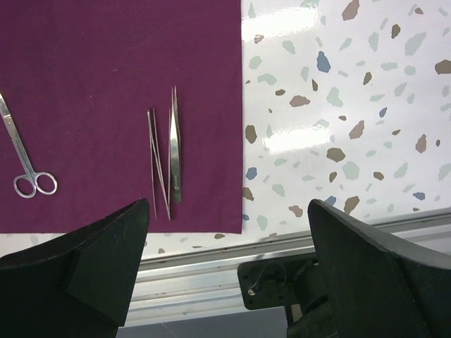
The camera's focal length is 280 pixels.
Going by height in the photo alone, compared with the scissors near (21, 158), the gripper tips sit lower.
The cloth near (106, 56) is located 8.9 inches from the end effector's fingertips.
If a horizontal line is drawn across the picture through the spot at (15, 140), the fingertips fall below it.
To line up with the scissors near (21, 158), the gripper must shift left.
